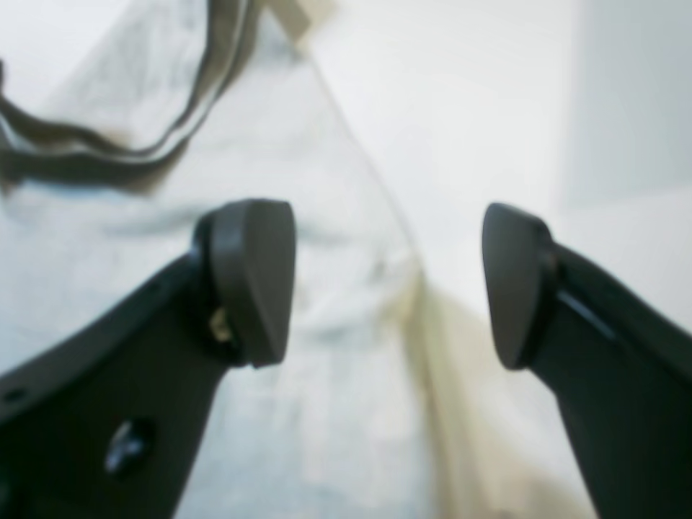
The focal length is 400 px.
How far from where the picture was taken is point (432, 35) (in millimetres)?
168

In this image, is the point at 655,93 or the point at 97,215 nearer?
the point at 655,93

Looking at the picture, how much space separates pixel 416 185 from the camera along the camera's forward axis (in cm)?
16.8

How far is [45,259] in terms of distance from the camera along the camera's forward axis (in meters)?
0.206

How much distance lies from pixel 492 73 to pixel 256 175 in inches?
4.41

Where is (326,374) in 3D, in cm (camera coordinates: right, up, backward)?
(-0.8, -5.0, -17.4)

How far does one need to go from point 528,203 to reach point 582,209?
0.022 m

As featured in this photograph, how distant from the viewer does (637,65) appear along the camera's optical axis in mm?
148

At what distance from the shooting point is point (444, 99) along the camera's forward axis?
166 mm

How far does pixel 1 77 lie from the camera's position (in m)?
0.215

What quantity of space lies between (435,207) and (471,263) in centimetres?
2.8

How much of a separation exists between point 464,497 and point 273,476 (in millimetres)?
83

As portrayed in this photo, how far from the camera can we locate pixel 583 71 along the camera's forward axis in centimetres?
15.3

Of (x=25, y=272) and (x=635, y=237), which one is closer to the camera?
(x=635, y=237)

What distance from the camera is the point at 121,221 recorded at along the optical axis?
0.645 feet

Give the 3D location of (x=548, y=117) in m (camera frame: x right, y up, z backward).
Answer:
(0.084, 0.059, -0.156)

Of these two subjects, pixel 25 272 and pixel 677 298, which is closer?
pixel 677 298

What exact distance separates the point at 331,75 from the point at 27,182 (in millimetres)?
158

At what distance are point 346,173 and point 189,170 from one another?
0.074 m

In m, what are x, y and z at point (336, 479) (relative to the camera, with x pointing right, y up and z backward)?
(-0.003, -0.095, -0.171)

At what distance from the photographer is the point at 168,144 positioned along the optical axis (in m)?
0.193
